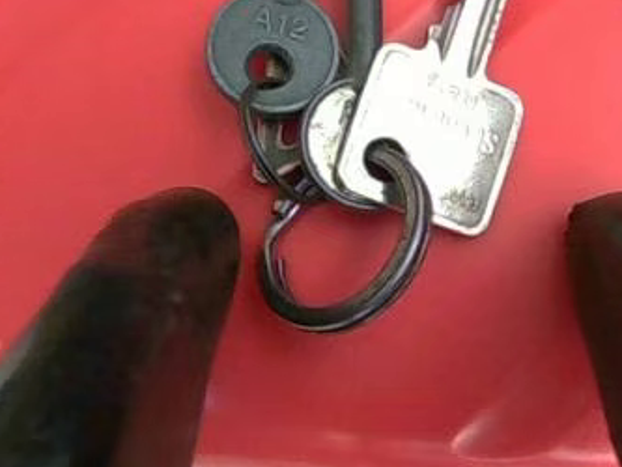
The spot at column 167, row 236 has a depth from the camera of 8.3 centimeters.
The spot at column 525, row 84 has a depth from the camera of 10.8 centimeters.
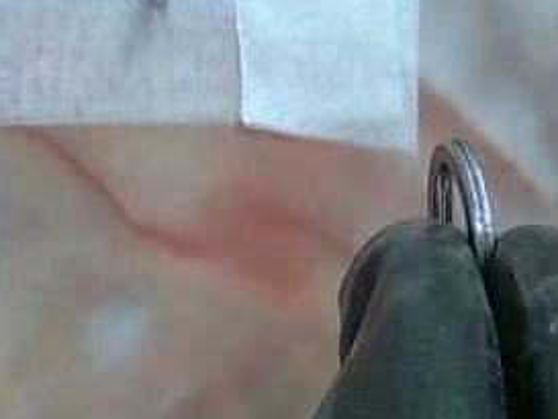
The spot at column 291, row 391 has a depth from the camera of 16.5 centimeters.
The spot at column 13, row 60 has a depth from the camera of 13.0 centimeters.
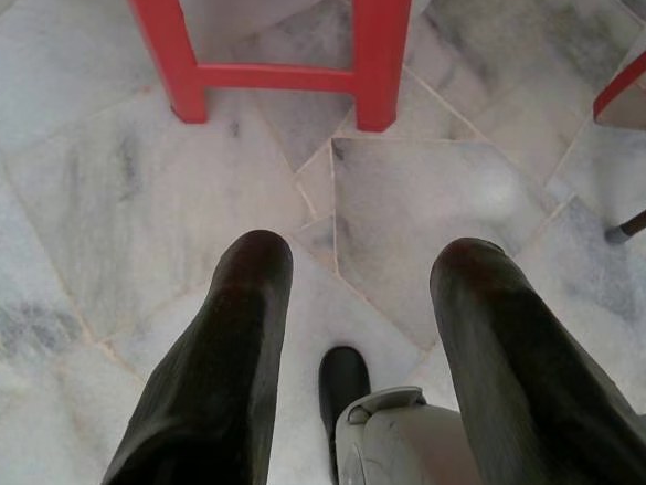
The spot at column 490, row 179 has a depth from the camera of 67.8 centimeters.
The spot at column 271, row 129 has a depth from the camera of 68.9 centimeters.
